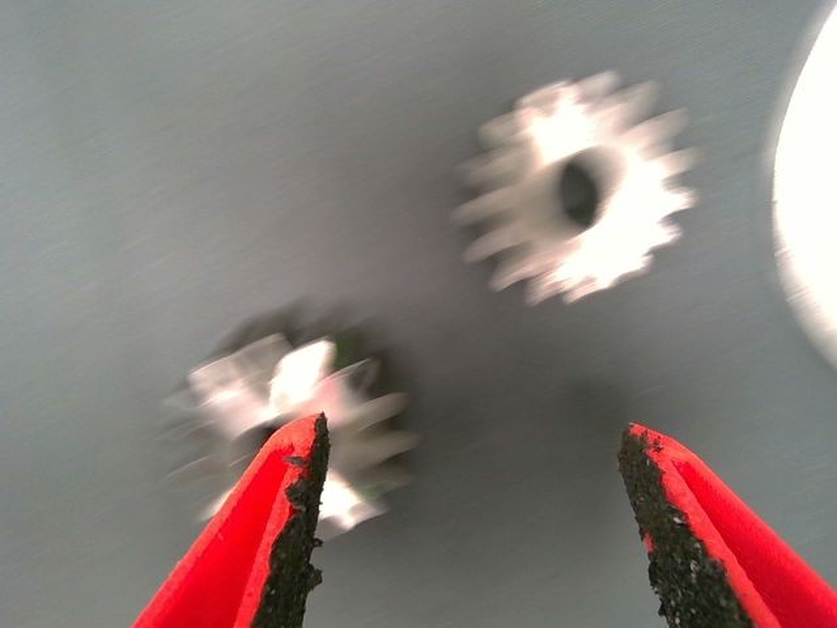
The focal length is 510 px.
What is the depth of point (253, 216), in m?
0.126
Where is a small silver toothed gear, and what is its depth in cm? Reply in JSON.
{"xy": [585, 130], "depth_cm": 11.9}
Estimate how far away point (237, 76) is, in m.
0.116
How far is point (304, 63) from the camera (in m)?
0.115
